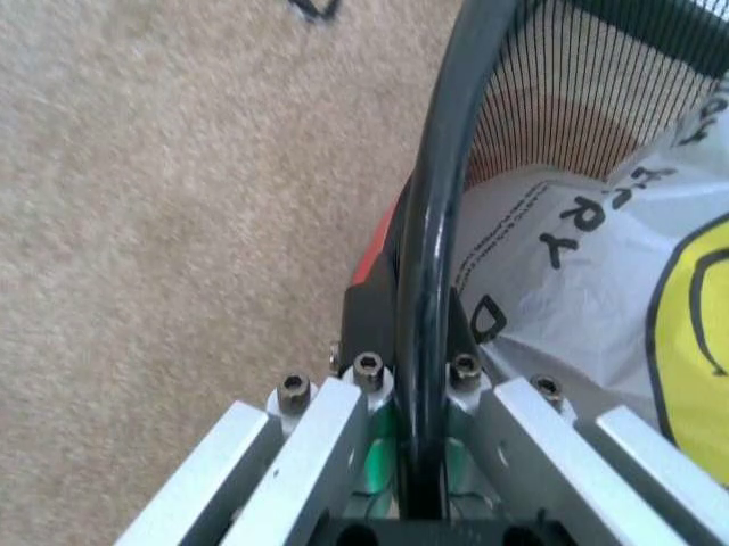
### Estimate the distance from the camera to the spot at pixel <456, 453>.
approximately 93 mm

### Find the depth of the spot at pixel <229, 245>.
approximately 303 mm

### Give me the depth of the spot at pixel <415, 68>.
approximately 370 mm

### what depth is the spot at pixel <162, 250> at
approximately 290 mm

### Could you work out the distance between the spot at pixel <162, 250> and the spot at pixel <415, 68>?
approximately 267 mm

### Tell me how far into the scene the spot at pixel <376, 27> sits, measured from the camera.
approximately 364 mm

